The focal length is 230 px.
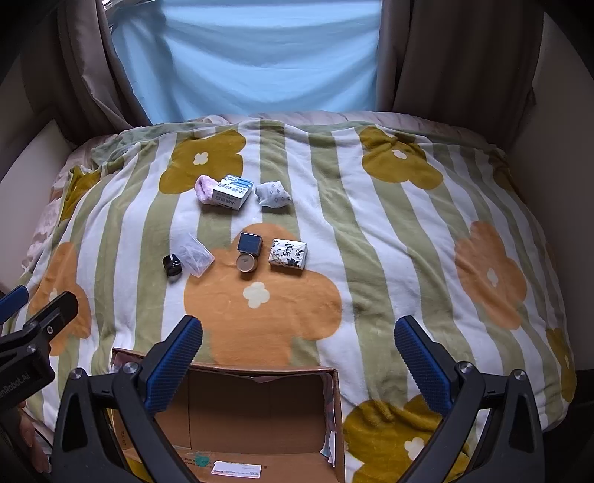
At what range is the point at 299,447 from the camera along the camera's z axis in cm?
25.8

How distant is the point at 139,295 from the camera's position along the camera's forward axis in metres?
0.376

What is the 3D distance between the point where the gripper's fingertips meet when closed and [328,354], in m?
0.238

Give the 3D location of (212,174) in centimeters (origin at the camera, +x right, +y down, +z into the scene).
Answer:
(-21.6, -20.2, 52.6)

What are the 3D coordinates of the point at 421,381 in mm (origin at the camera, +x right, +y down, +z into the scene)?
(53, 55, 76)

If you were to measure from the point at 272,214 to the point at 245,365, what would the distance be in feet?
0.970

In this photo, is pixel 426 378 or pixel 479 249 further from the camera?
pixel 479 249

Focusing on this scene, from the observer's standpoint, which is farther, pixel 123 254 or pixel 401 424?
pixel 123 254

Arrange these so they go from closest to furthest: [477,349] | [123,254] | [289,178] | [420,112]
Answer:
[477,349], [123,254], [289,178], [420,112]

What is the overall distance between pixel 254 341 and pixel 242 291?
3.53 inches

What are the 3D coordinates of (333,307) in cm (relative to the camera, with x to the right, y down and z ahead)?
(5.9, 8.8, 36.6)

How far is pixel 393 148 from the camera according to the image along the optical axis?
0.585 m

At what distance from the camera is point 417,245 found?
41.4 centimetres

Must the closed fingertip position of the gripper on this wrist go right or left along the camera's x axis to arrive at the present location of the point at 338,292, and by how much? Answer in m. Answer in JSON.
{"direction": "right", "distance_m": 0.069}

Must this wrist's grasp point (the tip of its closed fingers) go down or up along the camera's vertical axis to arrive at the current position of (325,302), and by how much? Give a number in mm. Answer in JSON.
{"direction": "down", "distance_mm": 44}

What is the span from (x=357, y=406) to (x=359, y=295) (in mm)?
187

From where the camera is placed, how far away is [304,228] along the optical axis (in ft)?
1.485

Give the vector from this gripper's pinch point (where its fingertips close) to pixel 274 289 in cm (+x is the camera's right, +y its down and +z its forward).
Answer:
(-4.0, 2.3, 25.6)

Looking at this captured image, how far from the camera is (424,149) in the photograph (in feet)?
1.949

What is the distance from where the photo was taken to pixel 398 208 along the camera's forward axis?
47.5cm

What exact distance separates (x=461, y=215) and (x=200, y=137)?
0.769 meters

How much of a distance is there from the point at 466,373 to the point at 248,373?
238 mm

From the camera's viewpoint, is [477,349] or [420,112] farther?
[420,112]

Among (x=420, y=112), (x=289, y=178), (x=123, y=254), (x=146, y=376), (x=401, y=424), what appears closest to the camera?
(x=146, y=376)

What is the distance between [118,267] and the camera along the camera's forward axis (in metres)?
0.383

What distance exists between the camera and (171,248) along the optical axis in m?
0.426

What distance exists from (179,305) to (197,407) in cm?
18.5
